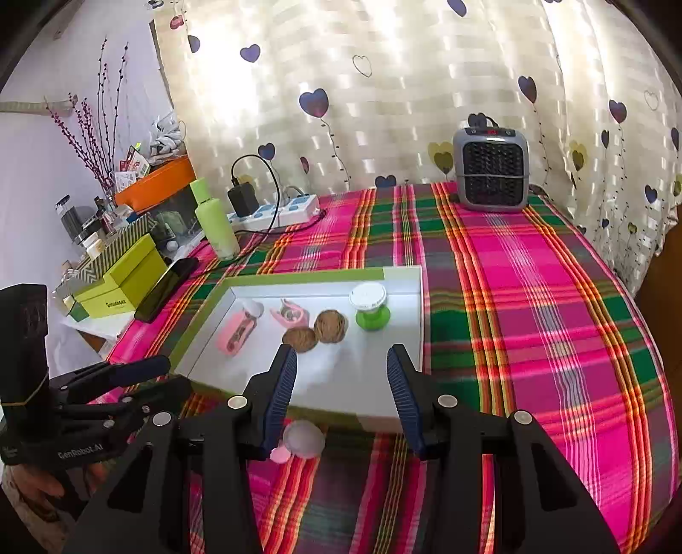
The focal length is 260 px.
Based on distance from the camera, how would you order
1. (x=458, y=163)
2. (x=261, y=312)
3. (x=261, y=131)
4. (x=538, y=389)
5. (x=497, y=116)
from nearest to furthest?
(x=538, y=389) < (x=261, y=312) < (x=458, y=163) < (x=497, y=116) < (x=261, y=131)

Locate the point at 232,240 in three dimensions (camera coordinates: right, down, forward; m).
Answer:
(-0.189, -0.080, 0.431)

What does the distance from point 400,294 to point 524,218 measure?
0.838 feet

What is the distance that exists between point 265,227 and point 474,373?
43.6 cm

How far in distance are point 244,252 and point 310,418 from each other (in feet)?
1.15

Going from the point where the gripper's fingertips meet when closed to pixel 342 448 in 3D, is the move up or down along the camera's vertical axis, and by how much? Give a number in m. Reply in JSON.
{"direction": "down", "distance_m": 0.080}

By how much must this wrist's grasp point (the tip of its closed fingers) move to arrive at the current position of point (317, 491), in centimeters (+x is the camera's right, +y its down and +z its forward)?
(-1.6, 10.4, 1.0)

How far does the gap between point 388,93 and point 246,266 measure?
0.43 metres

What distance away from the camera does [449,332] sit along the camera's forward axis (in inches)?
8.48

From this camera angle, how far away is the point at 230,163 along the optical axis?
0.58m

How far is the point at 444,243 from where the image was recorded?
12.50 inches

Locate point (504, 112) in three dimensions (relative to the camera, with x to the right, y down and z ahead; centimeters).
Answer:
(34.0, -35.8, 37.2)

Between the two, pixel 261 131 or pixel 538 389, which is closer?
pixel 538 389

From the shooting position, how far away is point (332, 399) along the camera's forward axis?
0.641 ft

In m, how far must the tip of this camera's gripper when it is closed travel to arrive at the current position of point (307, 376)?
0.10

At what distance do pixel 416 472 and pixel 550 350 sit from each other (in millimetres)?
149

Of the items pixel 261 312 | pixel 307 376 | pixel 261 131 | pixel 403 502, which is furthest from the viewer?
pixel 261 131

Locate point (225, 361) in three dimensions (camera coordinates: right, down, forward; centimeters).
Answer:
(-12.1, 8.0, 25.3)

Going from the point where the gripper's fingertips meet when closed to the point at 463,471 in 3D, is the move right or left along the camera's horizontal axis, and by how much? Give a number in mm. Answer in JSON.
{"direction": "right", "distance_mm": 29}

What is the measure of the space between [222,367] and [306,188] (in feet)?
1.53

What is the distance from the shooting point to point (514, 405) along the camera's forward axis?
0.480 ft

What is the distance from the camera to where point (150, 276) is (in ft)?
1.50

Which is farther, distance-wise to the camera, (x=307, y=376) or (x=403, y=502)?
(x=307, y=376)

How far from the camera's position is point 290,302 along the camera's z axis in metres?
0.30

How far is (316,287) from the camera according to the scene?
285mm

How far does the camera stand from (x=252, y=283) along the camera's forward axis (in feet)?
1.01
